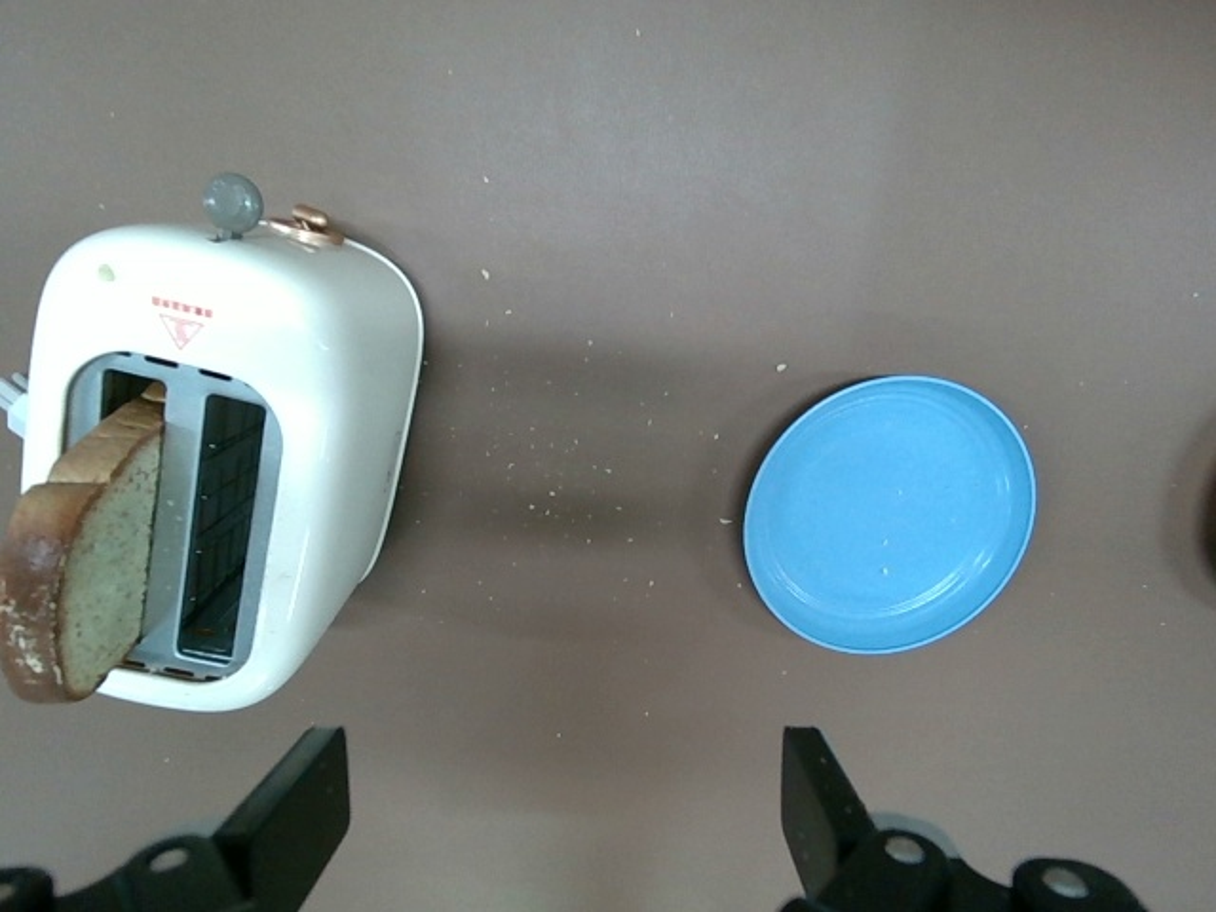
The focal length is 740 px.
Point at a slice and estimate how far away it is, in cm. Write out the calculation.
Position in the image: (78, 542)
Opposite edges: (58, 700), (88, 435)
Apparent span = √((88 - 58)² + (700 - 435)²) = 267 px
Actual span ≈ 10.1 cm
Distance = focal length · actual span / apparent span = 740 · 10.1 / 267 = 28.0 cm
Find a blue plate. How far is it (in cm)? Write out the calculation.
Position in the image: (888, 521)
Opposite edges: (783, 621), (996, 408)
Apparent span = √((996 - 783)² + (621 - 408)²) = 301 px
Actual span ≈ 19.9 cm
Distance = focal length · actual span / apparent span = 740 · 19.9 / 301 = 48.9 cm
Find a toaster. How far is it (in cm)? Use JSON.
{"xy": [276, 327], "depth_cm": 29.9}
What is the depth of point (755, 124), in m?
0.44
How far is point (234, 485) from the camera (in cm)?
37.3
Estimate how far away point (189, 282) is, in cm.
29.1
